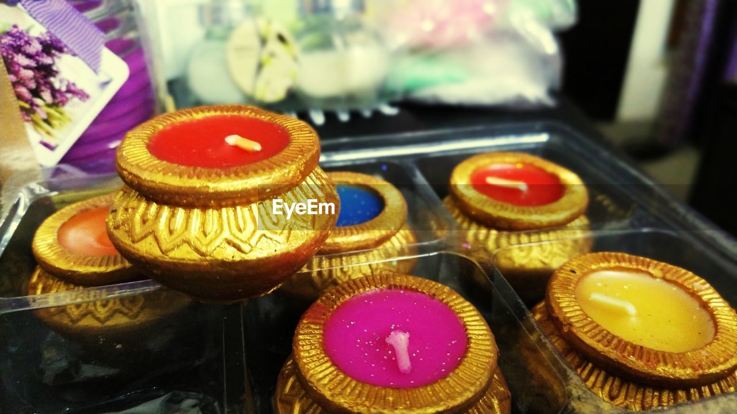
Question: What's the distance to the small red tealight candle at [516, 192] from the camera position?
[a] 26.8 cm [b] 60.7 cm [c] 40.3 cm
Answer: [a] 26.8 cm

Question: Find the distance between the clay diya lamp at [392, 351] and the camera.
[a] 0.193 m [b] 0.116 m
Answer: [a] 0.193 m

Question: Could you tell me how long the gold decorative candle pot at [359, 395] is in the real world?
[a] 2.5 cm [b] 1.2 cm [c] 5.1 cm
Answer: [c] 5.1 cm

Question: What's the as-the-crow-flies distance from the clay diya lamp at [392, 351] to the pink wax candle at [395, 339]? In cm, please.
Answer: 0.3 cm.

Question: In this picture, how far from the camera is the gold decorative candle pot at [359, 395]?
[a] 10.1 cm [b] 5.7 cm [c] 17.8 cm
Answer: [c] 17.8 cm

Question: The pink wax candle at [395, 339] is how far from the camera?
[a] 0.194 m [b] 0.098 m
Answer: [a] 0.194 m

